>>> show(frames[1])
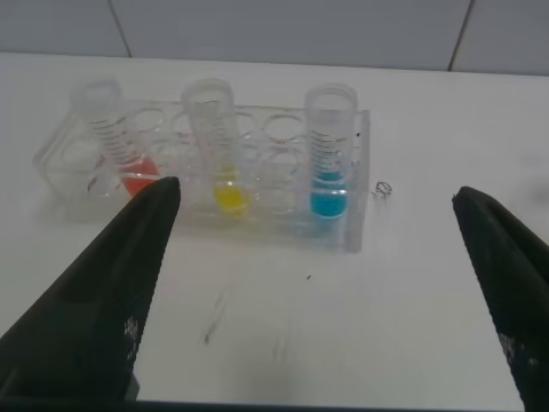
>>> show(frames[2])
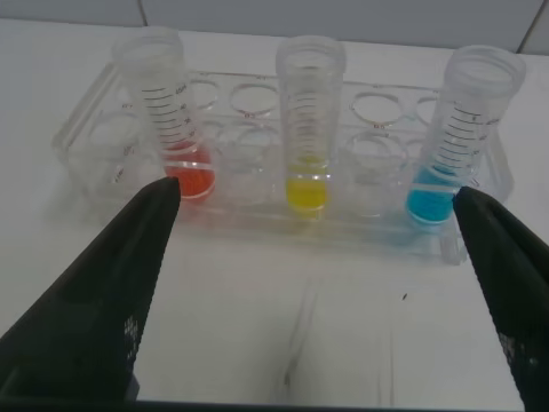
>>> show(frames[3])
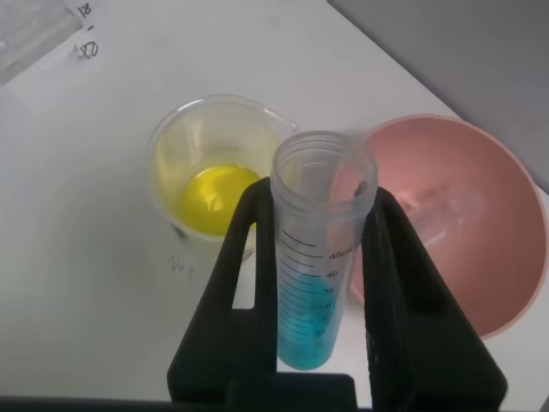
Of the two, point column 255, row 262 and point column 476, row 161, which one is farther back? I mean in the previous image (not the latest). point column 255, row 262
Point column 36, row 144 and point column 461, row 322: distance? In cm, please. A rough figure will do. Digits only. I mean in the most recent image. 32
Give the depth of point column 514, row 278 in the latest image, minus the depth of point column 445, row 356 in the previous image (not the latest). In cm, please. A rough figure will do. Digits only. 5
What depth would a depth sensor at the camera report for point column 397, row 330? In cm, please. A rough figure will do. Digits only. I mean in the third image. 7
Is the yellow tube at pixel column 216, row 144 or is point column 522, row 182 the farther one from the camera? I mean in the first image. point column 522, row 182
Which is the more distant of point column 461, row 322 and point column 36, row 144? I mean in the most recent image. point column 36, row 144
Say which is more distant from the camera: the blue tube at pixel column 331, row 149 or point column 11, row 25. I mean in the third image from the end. point column 11, row 25
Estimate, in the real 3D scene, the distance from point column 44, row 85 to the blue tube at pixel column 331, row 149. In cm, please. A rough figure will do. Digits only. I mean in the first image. 42
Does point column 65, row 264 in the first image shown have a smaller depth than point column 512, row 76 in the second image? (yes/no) no
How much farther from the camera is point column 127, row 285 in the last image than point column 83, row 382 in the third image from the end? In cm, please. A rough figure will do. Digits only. 20
